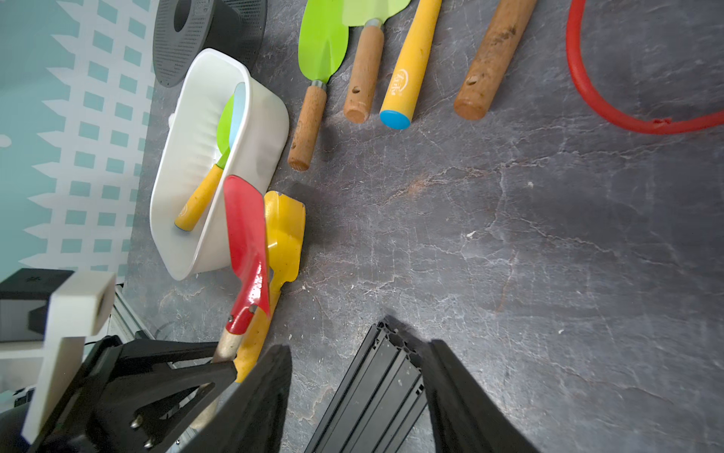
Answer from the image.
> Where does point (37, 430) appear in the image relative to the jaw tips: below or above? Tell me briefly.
Point (37, 430) appears below the jaw tips in the image.
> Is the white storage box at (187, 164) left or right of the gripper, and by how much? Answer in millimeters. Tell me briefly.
Approximately 248 millimetres left.
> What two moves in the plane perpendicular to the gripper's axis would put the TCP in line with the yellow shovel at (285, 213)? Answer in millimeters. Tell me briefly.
Shift 73 millimetres left and 20 millimetres down.
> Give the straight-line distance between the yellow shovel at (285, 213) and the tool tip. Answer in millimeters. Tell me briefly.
The fingertips are 183 millimetres from the yellow shovel at (285, 213).
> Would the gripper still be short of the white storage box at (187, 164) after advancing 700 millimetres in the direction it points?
no
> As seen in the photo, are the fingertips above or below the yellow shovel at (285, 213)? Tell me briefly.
The fingertips appear below the yellow shovel at (285, 213) in the photo.
